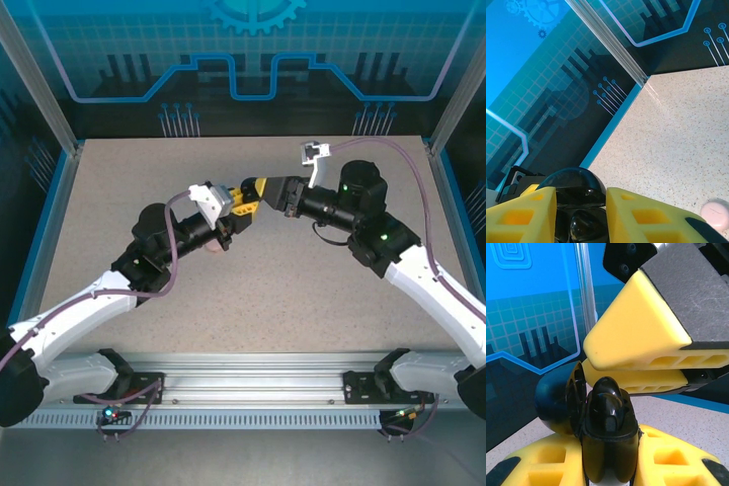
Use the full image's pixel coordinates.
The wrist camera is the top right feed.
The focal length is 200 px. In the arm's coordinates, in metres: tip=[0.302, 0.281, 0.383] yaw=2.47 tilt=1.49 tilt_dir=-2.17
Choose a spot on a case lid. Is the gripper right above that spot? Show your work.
Case lid: at (567, 181)
Spot straight below the gripper: (581, 197)
Error right in the picture ≈ -0.003 m
Error up in the picture ≈ 0.008 m
Picture right, in the arm's axes = (cos(yaw), sin(yaw)) = (cos(2.47), sin(2.47)) = (-0.783, 0.622)
Picture up, in the arm's axes = (-sin(yaw), cos(yaw)) = (-0.622, -0.783)
Move = error right · picture right + error up · picture up = -0.003 · (-0.783, 0.622) + 0.008 · (-0.622, -0.783) = (-0.003, -0.008) m
New position = tip + move = (0.302, 0.281) + (-0.003, -0.008) = (0.299, 0.273) m
Length of the move = √((-0.003)² + (-0.008)²) = 0.009 m
Lined up (within 0.02 m)? 0.009 < 0.02, so yes
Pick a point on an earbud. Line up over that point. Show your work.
Earbud: at (585, 226)
Spot straight below the gripper: (581, 197)
Error right in the picture ≈ -0.004 m
Error up in the picture ≈ -0.010 m
Picture right, in the arm's axes = (cos(yaw), sin(yaw)) = (cos(2.47), sin(2.47)) = (-0.783, 0.622)
Picture up, in the arm's axes = (-sin(yaw), cos(yaw)) = (-0.622, -0.783)
Move = error right · picture right + error up · picture up = -0.004 · (-0.783, 0.622) + (-0.010) · (-0.622, -0.783) = (0.009, 0.005) m
New position = tip + move = (0.302, 0.281) + (0.009, 0.005) = (0.311, 0.286) m
Length of the move = √(0.009² + 0.005²) = 0.010 m
Lined up before moving (within 0.02 m)? 0.010 < 0.02, so yes
